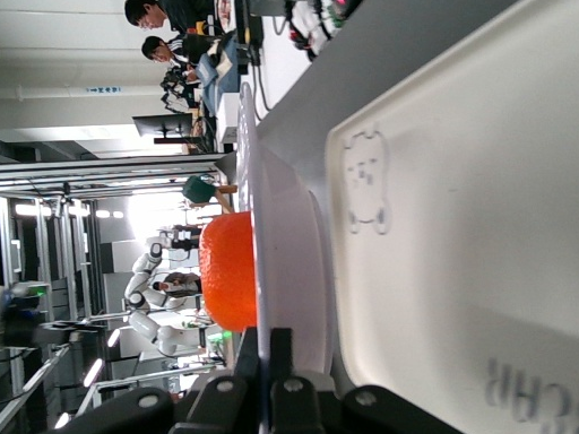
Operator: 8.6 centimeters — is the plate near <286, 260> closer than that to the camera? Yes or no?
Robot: No
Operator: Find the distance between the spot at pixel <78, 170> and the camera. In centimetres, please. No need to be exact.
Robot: 144 centimeters
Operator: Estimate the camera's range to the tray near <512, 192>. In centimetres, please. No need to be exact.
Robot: 22 centimeters
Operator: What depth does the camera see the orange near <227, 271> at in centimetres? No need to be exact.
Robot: 21 centimeters
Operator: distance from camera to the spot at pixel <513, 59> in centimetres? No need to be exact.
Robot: 21 centimeters
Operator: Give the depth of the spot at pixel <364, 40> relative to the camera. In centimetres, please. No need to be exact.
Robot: 39 centimeters
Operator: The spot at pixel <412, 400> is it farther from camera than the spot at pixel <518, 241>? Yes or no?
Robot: Yes
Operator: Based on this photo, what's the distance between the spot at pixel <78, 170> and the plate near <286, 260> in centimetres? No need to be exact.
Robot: 146 centimeters
